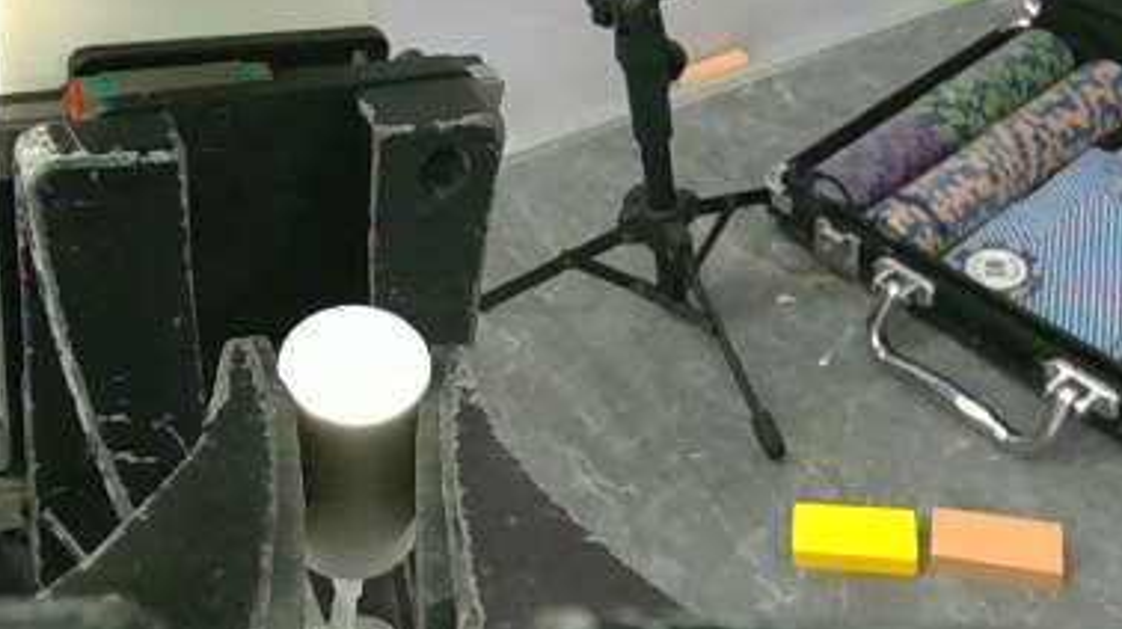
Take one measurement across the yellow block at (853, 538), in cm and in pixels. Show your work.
Real size ≈ 5.0 cm
Edge pixels: (795, 536), (919, 542)
Size in pixels = √((919 - 795)² + (542 - 536)²) = 124 px
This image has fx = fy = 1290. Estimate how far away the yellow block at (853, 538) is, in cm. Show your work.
Depth = focal length × real size / size in pixels = 1290 × 5.0 / 124 = 52.0 cm
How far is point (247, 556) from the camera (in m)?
0.085
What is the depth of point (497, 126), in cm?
18.9
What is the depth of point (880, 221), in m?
0.638
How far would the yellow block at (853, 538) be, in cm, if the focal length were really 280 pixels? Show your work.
Depth = focal length × real size / size in pixels = 280 × 5.0 / 124 = 11.3 cm
